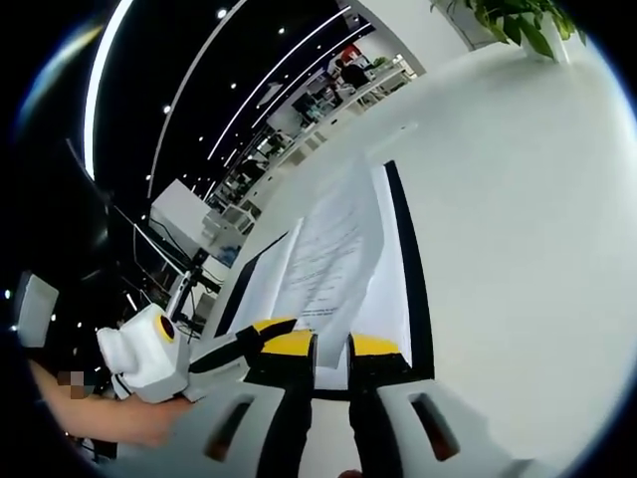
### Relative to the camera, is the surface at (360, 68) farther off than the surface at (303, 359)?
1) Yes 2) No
1

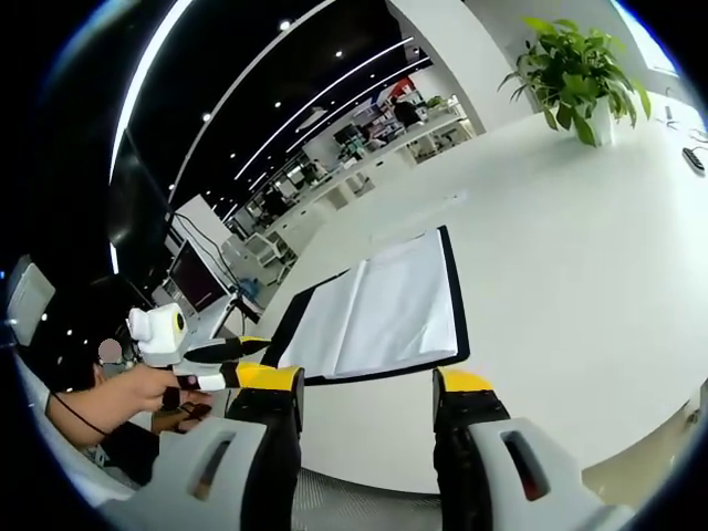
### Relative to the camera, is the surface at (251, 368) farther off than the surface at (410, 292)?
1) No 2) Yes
1

